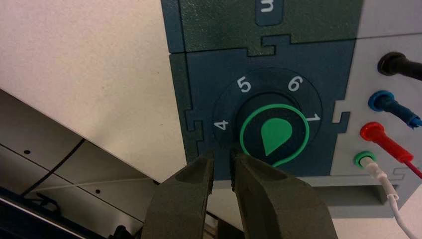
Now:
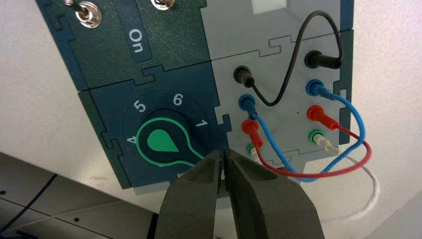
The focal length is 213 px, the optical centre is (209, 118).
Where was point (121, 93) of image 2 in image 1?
[225, 64]
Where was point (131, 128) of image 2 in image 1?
[224, 110]
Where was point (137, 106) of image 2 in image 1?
[241, 84]
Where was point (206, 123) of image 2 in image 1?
[318, 118]
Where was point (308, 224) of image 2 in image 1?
on the gripper
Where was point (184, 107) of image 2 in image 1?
[298, 95]
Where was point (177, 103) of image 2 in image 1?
[293, 88]
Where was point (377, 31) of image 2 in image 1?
out of view
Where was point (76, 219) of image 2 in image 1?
[97, 191]
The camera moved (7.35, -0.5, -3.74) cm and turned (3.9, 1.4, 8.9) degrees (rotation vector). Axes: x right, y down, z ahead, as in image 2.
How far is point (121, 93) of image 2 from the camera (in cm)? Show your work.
In image 1: (225, 64)
Lens distortion: small
With the camera's turn undone = (225, 64) rotated by (-3.9, -1.4, -8.9) degrees = (212, 78)
Shift in x = 212 − 121 = 91 px
Pixels from centre = 212 − 209 = 3 px
Depth = (focal length × move right − pixels from centre × move ahead) ÷ shift = (213 × 7.35 − 3 × (-3.74)) ÷ 91 = (1565.55 − (-11.22)) ÷ 91 = 1576.77 ÷ 91 = 17.3 cm
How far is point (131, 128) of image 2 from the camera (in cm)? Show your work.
In image 1: (224, 110)
Lens distortion: small
With the camera's turn undone = (224, 110) rotated by (-3.9, -1.4, -8.9) degrees = (218, 123)
Shift in x = 218 − 131 = 87 px
Pixels from centre = 218 − 209 = 9 px
Depth = (focal length × move right − pixels from centre × move ahead) ÷ shift = (213 × 7.35 − 9 × (-3.74)) ÷ 87 = (1565.55 − (-33.66)) ÷ 87 = 1599.21 ÷ 87 = 18.4 cm
